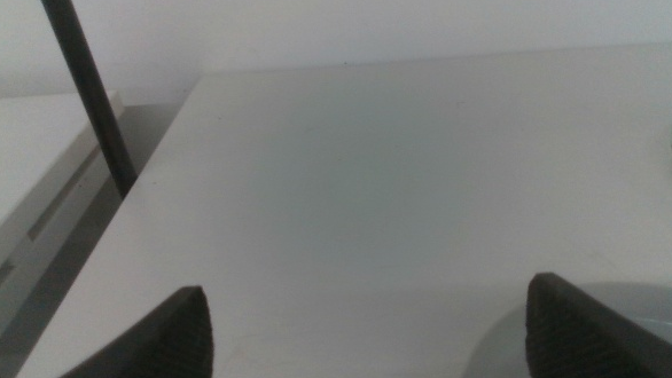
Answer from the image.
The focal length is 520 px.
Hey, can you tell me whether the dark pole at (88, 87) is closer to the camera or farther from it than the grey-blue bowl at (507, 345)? farther
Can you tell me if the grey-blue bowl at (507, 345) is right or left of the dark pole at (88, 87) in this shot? right
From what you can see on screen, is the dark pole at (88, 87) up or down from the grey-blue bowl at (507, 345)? up
